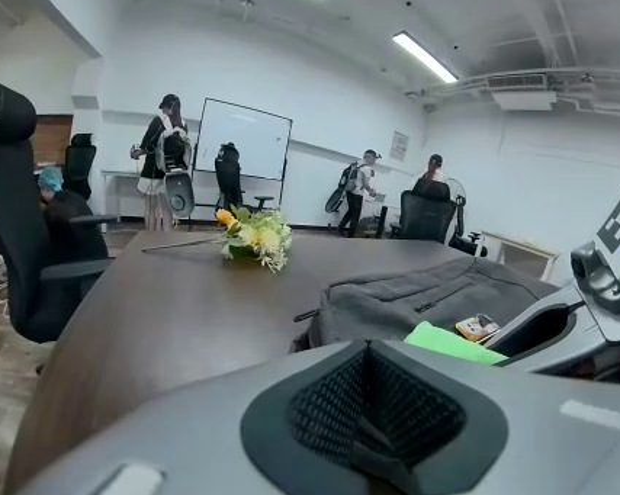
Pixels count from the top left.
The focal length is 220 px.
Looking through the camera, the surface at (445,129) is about 3.6 m away.
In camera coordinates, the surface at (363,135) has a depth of 3.6 m.
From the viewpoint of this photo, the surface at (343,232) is 4.1 m away.
